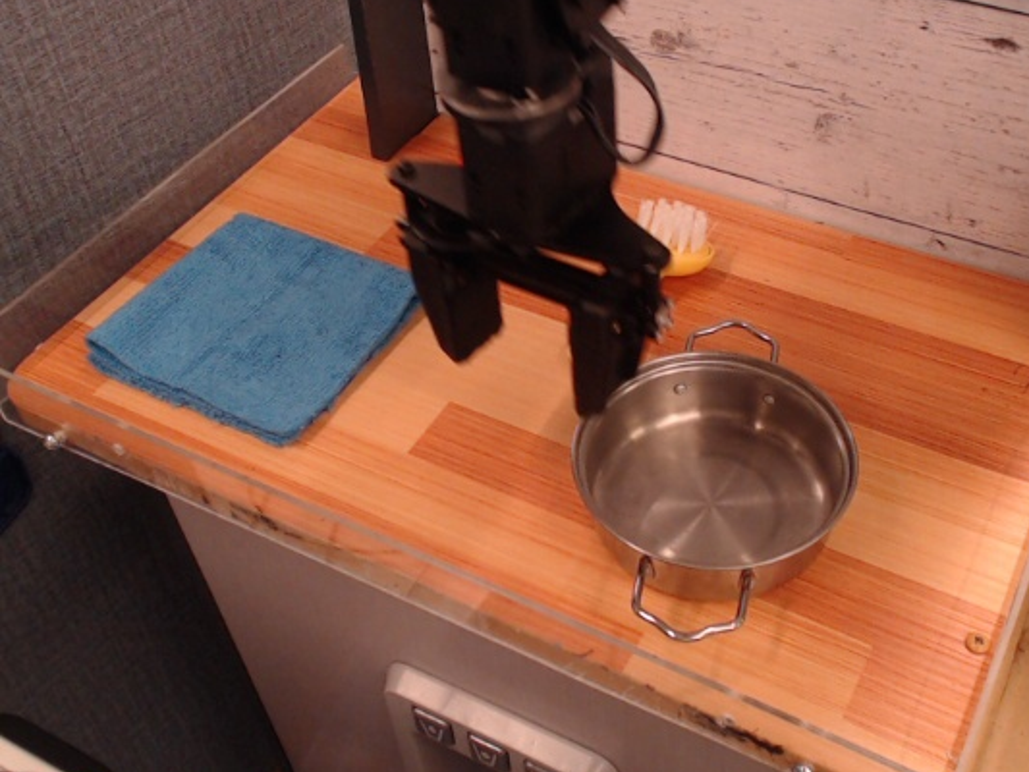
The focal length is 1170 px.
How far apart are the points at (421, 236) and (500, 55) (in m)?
0.08
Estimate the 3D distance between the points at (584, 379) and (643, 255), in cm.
5.1
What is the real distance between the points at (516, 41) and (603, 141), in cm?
5.9
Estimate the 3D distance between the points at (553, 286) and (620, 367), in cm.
3.9
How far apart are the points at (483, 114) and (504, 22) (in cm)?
2.5
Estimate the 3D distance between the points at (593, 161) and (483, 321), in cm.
8.2
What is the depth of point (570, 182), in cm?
35.3
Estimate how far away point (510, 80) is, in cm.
31.8
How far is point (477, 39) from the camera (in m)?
0.31
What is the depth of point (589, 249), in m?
0.34
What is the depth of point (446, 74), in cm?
32.8
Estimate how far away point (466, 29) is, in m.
0.31
